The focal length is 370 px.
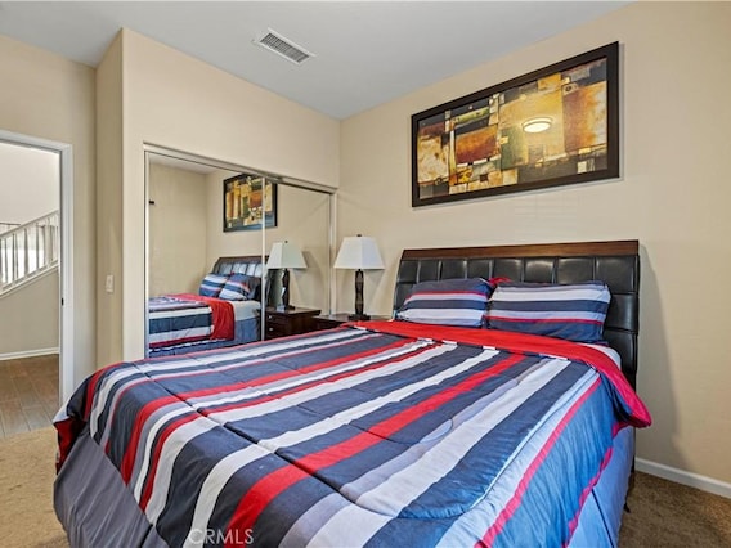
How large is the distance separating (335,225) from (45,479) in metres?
2.98

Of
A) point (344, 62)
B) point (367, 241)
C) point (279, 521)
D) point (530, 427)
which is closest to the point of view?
point (279, 521)

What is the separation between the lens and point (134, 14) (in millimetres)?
2401

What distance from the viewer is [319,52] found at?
279 cm

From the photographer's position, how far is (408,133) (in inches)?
134

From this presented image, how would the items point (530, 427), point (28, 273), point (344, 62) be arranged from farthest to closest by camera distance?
1. point (28, 273)
2. point (344, 62)
3. point (530, 427)

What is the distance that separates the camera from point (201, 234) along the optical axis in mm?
3160

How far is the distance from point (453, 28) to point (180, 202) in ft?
7.76

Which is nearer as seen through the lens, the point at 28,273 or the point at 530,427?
the point at 530,427

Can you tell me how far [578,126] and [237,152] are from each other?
258cm

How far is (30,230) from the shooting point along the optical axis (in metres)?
5.47

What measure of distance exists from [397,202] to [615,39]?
1917mm

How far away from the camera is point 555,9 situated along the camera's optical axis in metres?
2.30

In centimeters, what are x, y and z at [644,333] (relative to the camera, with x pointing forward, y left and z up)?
(220, -166, -36)

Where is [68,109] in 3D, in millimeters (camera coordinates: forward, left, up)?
(2911, 2287, 1266)

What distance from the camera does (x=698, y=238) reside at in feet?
6.65

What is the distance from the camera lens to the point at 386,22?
8.02ft

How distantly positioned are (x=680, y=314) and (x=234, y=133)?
3.37 meters

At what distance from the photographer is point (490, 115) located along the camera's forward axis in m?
2.82

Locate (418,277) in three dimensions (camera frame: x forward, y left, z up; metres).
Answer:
(3.11, -0.45, -0.03)

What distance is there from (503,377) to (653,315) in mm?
1374

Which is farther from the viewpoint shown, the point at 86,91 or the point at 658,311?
the point at 86,91

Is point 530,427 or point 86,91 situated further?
point 86,91
